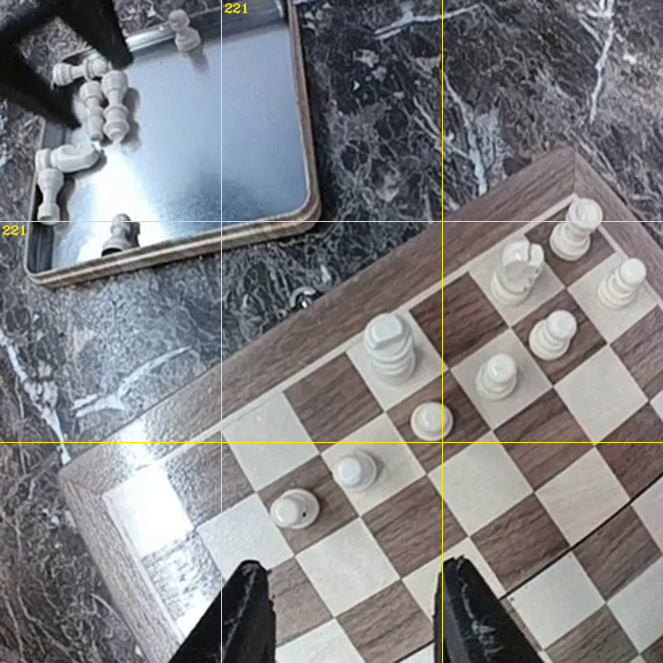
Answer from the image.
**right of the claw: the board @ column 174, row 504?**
no

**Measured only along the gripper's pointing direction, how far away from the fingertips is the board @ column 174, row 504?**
93 mm forward.

